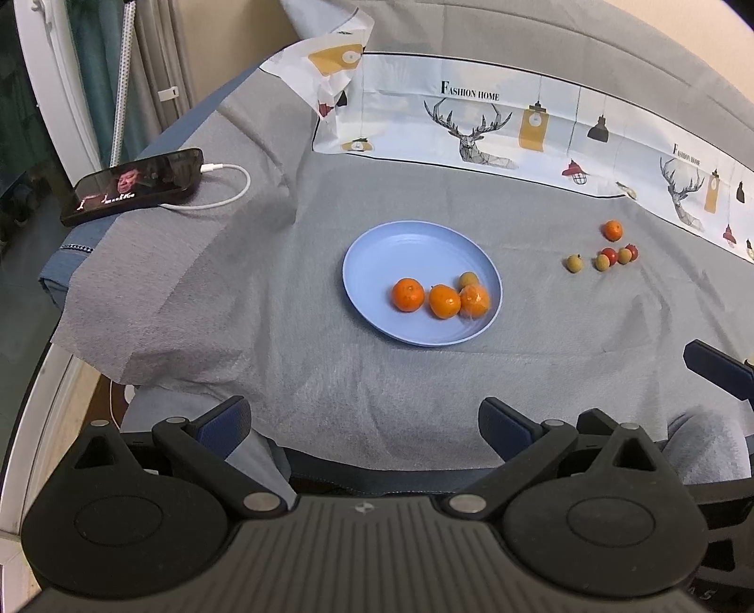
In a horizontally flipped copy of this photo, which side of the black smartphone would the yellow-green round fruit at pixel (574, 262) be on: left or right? left
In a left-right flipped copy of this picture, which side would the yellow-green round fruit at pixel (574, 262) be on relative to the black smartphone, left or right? left
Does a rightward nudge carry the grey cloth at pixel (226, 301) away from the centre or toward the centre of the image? toward the centre
